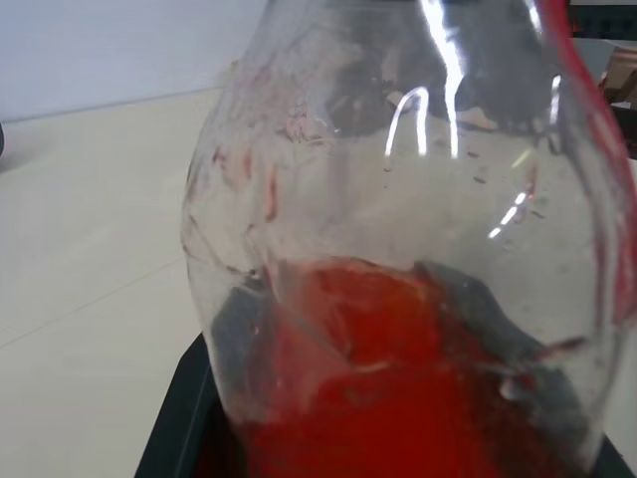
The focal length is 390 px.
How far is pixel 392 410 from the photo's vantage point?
0.183 ft

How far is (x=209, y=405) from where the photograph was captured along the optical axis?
2.40 inches

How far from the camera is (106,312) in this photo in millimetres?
235

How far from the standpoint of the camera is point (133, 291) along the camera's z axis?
0.818 ft

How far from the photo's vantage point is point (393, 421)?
5.4 cm

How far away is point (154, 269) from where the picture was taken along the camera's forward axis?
0.875 ft
